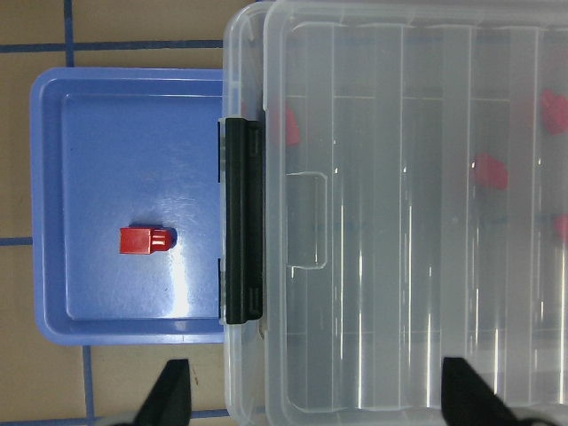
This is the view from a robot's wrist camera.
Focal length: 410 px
### Along the viewing direction, how far away is the spot at <153, 295>, in meters?
0.524

### How far away from the viewer does the spot at <137, 200> sit, in meters?
0.519

### More than 0.3 m between the camera and the spot at <78, 203>? (yes/no)
yes

